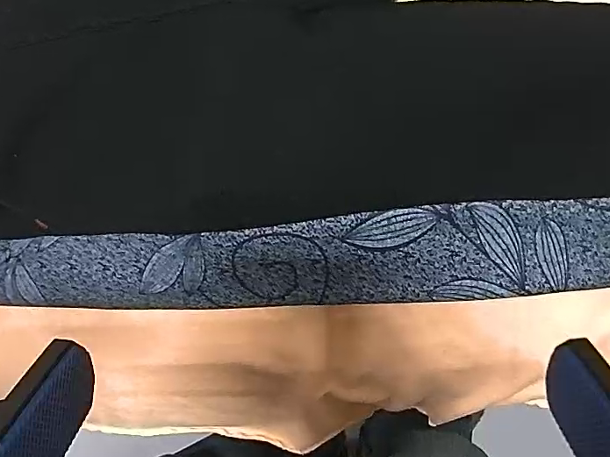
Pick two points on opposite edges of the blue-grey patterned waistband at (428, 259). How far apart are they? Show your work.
True span ≈ 5.2 cm
Opposite edges: (426, 206), (430, 300)
Apparent span = √((430 - 426)² + (300 - 206)²) = 94 px
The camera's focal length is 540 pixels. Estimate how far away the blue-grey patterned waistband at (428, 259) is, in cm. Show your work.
Depth = focal length · true span / apparent span = 540 · 5.2 / 94 = 29.9 cm
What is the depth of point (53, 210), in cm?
30.4
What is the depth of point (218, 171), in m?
0.298
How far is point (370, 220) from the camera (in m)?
0.287
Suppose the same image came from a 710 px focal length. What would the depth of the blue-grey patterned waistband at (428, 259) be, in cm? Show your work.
Depth = focal length · true span / apparent span = 710 · 5.2 / 94 = 39.3 cm
